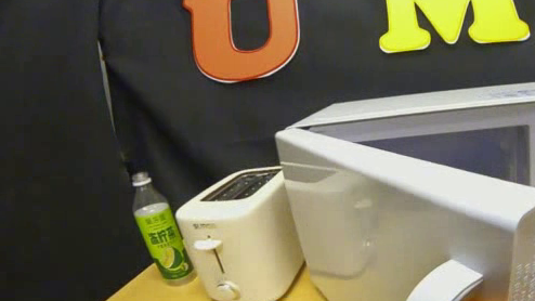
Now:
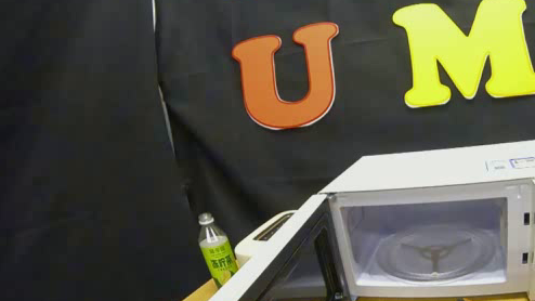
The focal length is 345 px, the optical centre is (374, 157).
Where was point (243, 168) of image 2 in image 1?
[188, 128]
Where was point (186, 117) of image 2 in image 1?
[127, 74]
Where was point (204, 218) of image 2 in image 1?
[139, 178]
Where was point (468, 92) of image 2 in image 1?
[449, 37]
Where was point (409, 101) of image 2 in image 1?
[384, 45]
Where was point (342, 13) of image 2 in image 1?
out of view
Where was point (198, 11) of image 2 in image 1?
out of view
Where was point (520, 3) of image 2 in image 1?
out of view
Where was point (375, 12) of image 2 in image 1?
out of view
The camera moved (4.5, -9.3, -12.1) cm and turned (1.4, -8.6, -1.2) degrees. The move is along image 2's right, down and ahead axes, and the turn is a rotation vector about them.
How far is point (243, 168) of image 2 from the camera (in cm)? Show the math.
In image 1: (188, 128)
Lens distortion: too large to triangulate
Depth: about 89.6 cm
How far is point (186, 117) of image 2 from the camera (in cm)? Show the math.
In image 1: (127, 74)
Lens distortion: too large to triangulate
Depth: about 89.0 cm
